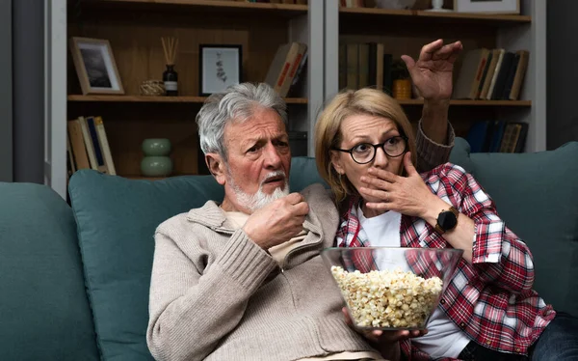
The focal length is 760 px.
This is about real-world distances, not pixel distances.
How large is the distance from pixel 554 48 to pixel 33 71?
253cm

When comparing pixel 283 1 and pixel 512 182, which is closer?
pixel 512 182

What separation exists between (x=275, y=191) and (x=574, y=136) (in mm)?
2398

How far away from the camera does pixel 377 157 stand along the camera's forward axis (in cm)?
169

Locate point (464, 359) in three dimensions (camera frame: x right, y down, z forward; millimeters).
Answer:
(374, 381, 1612)

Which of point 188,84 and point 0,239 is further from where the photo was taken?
point 188,84

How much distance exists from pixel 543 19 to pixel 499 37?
0.33 metres

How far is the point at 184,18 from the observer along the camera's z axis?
11.7 feet

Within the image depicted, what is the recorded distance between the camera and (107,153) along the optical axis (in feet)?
10.7

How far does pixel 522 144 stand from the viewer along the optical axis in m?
3.71

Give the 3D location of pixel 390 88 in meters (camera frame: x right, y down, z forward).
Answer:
(0.49, -0.44, 3.62)

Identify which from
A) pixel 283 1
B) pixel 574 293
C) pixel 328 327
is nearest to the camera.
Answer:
pixel 328 327

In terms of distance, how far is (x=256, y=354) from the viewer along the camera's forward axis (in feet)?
4.83

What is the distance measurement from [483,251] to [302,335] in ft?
1.34

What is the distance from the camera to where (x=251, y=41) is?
3.68 metres

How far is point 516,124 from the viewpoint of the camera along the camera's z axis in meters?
3.73

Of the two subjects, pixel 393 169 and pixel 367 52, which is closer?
pixel 393 169

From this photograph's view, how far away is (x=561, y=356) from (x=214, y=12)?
246 cm

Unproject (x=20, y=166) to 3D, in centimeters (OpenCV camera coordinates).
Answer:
(-121, -6, 340)

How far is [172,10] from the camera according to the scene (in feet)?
11.3

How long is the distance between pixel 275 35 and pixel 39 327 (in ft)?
7.92

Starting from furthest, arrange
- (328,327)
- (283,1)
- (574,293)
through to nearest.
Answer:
1. (283,1)
2. (574,293)
3. (328,327)

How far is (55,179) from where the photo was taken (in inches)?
120
